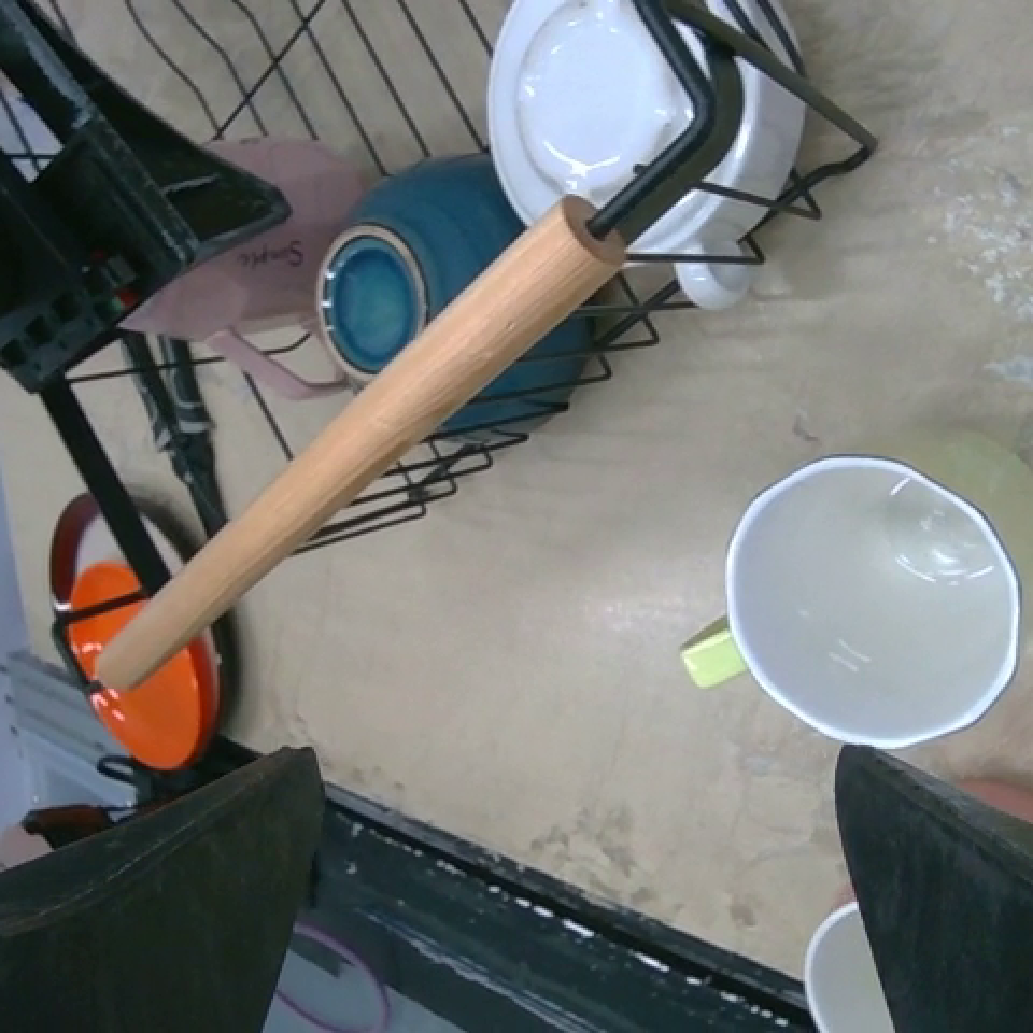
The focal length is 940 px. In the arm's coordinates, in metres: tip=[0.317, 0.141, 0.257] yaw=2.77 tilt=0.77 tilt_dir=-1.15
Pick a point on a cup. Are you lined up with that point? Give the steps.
Cup: at (894, 547)
Going straight down, the gripper lands at: (947, 500)
Error right in the picture: about -0.018 m
Error up in the picture: about -0.021 m
Picture right, in the arm's axes = (cos(yaw), sin(yaw)) = (cos(2.77), sin(2.77)) = (-0.932, 0.363)
Picture up, in the arm's axes = (-sin(yaw), cos(yaw)) = (-0.363, -0.932)
Move = error right * picture right + error up * picture up = -0.018 * (-0.932, 0.363) + (-0.021) * (-0.363, -0.932) = (0.024, 0.013) m
Goal = tip + move = (0.317, 0.141) + (0.024, 0.013) = (0.341, 0.154) m
Length of the move = sqrt(0.024^2 + 0.013^2) = 0.027 m
Lined up (within 0.02 m)? 0.027 >= 0.02, so no
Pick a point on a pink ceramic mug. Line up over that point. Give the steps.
Pink ceramic mug: at (242, 291)
Going straight down, the gripper lands at: (947, 500)
Error right in the picture: about -0.268 m
Error up in the picture: about 0.077 m
Picture right, in the arm's axes = (cos(yaw), sin(yaw)) = (cos(2.77), sin(2.77)) = (-0.932, 0.363)
Picture up, in the arm's axes = (-sin(yaw), cos(yaw)) = (-0.363, -0.932)
Move = error right * picture right + error up * picture up = -0.268 * (-0.932, 0.363) + 0.077 * (-0.363, -0.932) = (0.222, -0.169) m
Goal = tip + move = (0.317, 0.141) + (0.222, -0.169) = (0.539, -0.028) m
Length of the move = sqrt(0.222^2 + (-0.169)^2) = 0.279 m
Already lined up (within 0.02 m)? 0.279 >= 0.02, so no
